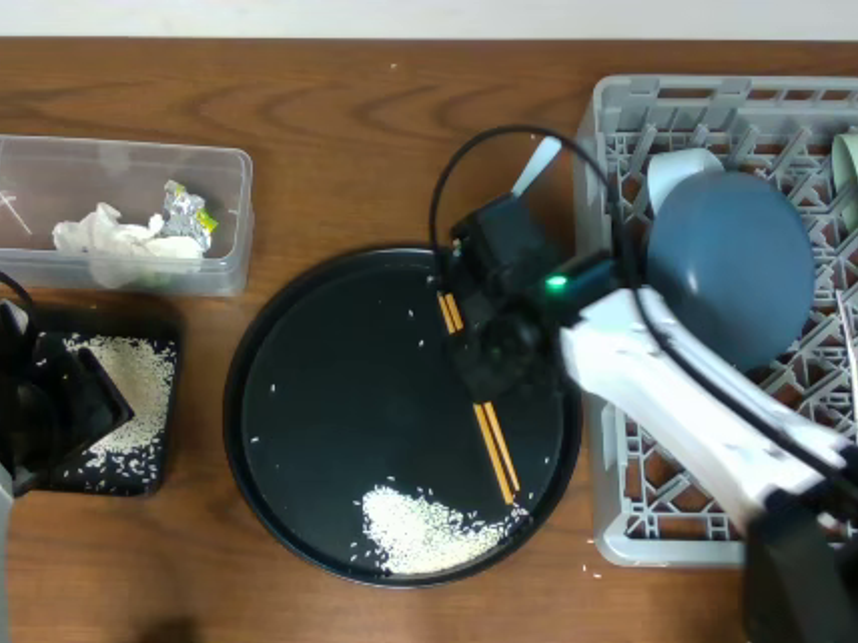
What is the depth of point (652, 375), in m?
0.532
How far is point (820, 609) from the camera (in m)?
0.443
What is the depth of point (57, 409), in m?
0.648
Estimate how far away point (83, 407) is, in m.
0.669
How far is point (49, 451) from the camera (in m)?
0.650
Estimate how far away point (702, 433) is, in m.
0.498
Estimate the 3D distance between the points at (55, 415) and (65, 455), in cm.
4.6
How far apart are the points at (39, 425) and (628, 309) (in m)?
0.395
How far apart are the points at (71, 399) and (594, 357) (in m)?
0.375
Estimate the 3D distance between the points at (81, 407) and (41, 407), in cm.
4.8
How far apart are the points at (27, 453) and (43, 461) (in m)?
0.046
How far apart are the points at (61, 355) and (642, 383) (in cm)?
41.2
